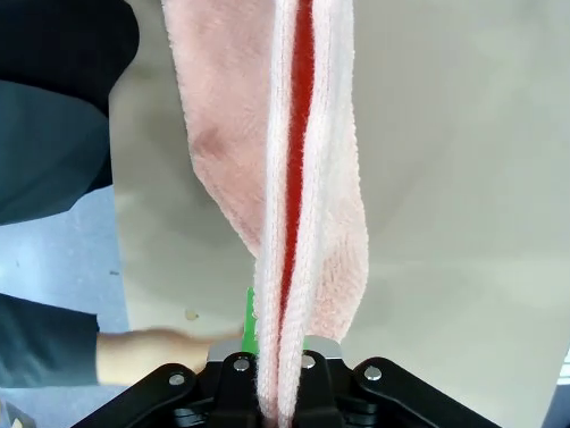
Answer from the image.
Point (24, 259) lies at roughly 172.3 cm from the camera.
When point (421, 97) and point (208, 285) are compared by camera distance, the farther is point (208, 285).
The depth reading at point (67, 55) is 37.9 cm.
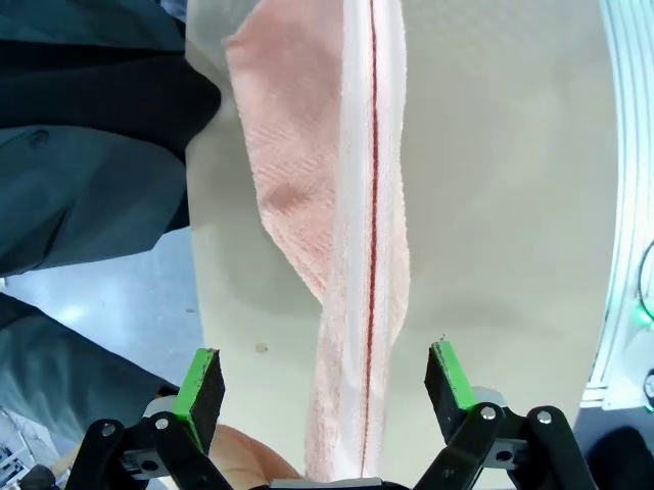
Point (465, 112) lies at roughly 40.3 cm from the camera.
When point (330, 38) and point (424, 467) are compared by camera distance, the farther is point (424, 467).
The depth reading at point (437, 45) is 39.2 cm.
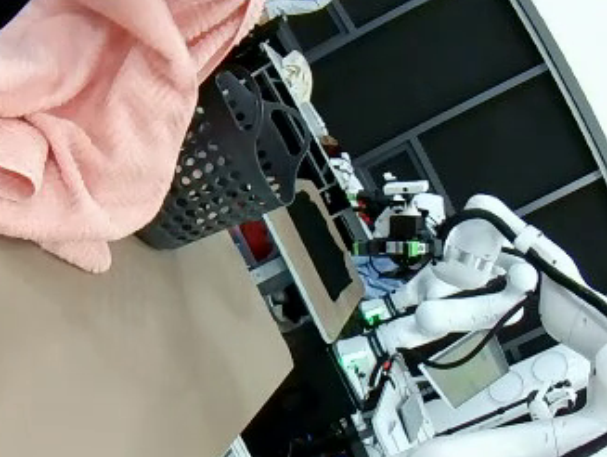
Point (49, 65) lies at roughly 59.4 cm from the camera.
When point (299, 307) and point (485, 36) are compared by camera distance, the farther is point (485, 36).
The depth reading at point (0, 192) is 57.9 cm.
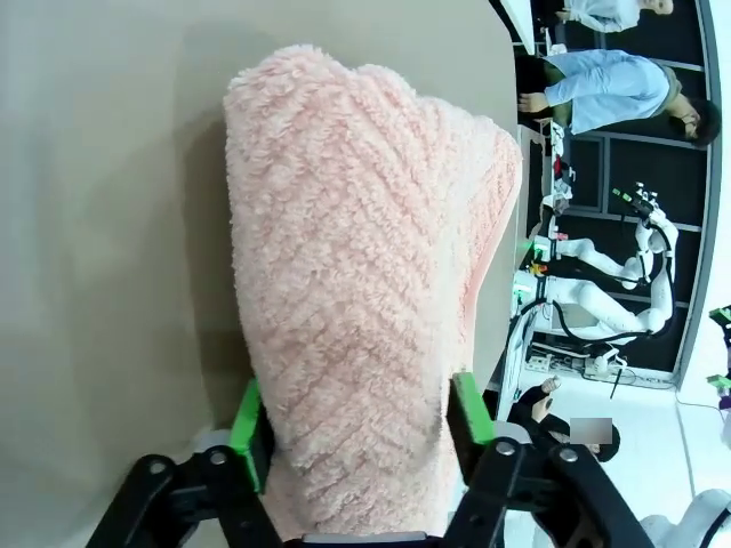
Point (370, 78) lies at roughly 10.9 cm from the camera.
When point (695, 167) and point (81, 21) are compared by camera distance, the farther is point (695, 167).
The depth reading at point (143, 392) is 11.5 cm.
